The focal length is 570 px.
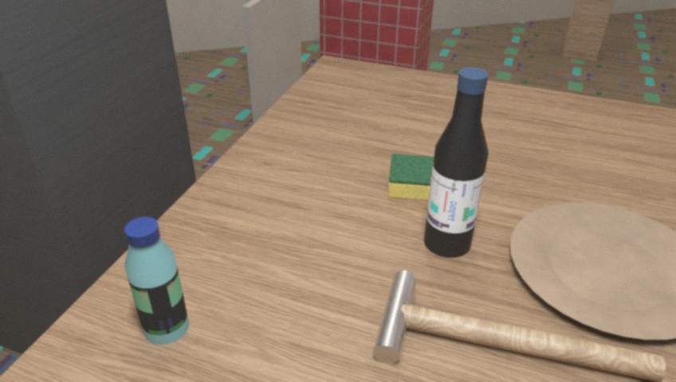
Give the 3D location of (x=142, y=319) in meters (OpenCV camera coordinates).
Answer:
(-0.198, 0.130, 0.579)

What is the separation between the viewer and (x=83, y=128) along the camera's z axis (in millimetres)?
1159

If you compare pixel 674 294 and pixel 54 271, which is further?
pixel 54 271

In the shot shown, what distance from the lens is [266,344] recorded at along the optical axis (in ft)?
1.957

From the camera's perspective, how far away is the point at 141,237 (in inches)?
20.53

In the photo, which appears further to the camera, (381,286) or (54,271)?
(54,271)

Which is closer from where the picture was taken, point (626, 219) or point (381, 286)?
point (381, 286)

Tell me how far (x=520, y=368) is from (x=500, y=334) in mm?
38

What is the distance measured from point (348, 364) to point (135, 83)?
941 mm

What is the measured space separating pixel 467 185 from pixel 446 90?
485 millimetres

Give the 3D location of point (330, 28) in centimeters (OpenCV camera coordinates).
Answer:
(-2.3, -48.8, 171.8)

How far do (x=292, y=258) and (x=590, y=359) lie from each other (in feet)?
1.131

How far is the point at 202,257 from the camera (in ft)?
2.308

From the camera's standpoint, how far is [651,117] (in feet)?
3.296

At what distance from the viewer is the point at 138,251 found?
53.2 centimetres

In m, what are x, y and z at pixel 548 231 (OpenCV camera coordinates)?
(0.270, 0.053, 0.733)

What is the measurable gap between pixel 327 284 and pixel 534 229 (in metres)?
0.278

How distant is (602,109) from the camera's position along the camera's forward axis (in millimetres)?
1028

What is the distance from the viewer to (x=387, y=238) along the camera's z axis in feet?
2.412

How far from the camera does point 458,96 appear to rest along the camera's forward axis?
0.604m

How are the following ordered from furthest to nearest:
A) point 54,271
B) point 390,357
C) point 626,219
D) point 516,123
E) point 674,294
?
point 54,271 > point 516,123 > point 626,219 > point 674,294 > point 390,357

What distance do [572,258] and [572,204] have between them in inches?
3.99

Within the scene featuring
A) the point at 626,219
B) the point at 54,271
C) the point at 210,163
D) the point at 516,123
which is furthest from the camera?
the point at 210,163
